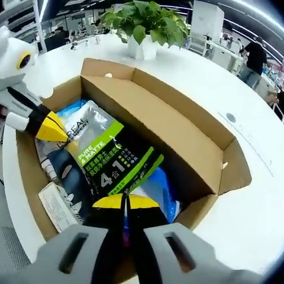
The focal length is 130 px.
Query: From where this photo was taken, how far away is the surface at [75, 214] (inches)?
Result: about 4.1 inches
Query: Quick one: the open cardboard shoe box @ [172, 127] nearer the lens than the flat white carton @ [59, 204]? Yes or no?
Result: no
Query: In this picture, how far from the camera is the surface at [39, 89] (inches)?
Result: about 13.3 inches
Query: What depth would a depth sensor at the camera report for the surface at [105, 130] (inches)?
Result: about 6.3 inches
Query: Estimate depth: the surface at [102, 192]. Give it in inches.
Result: about 5.0 inches
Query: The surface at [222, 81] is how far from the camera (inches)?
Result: about 17.8 inches
